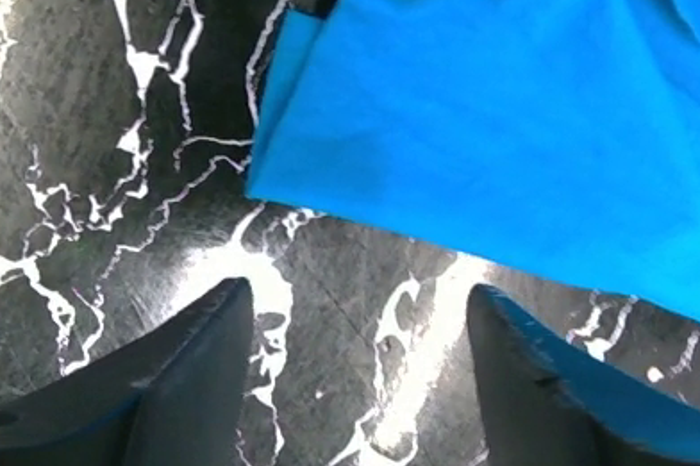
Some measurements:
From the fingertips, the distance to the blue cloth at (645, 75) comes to 123 mm.
